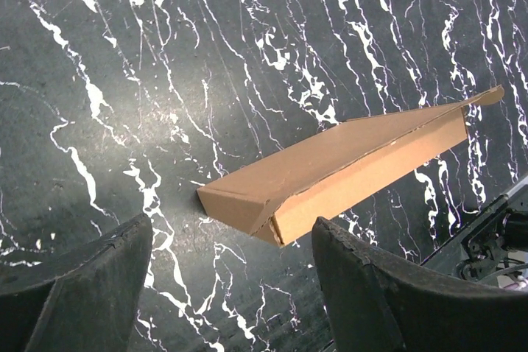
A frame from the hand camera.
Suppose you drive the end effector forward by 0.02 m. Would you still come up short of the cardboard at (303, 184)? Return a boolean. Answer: true
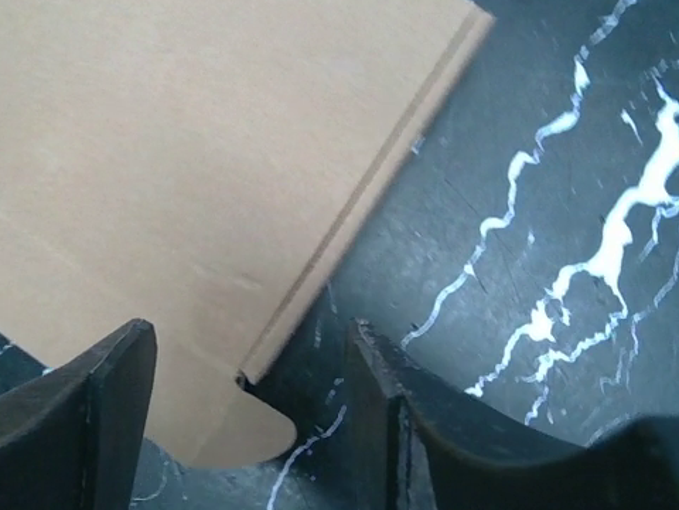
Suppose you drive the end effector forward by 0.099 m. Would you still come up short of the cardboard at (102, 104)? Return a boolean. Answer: false
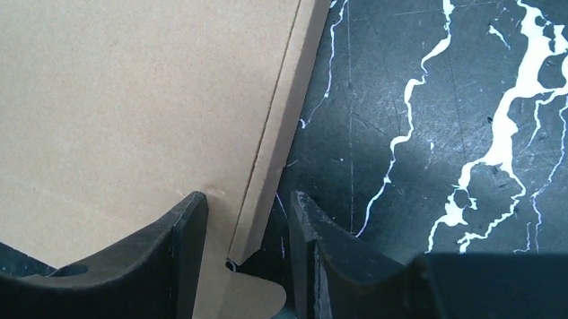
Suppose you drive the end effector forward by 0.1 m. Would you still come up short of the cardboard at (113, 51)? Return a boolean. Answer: false
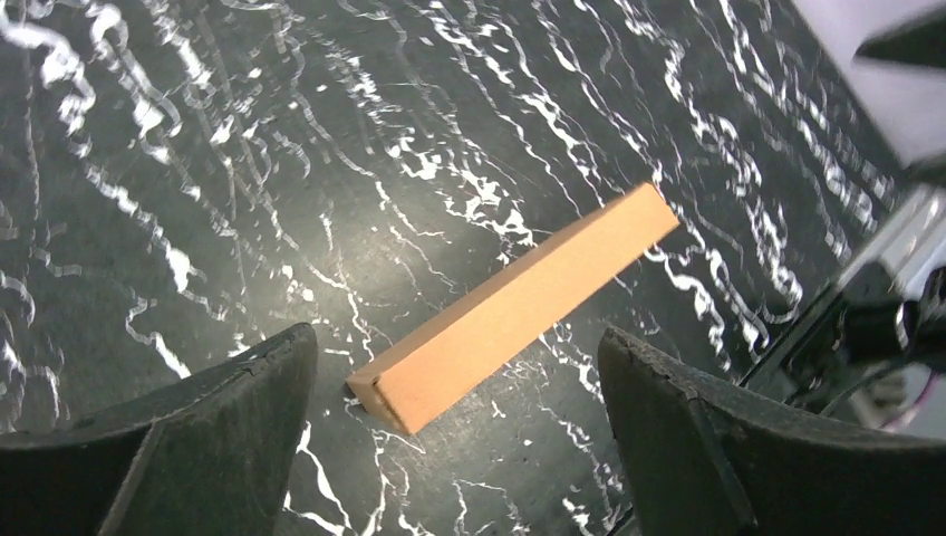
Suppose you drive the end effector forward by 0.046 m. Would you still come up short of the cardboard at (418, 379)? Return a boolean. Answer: false
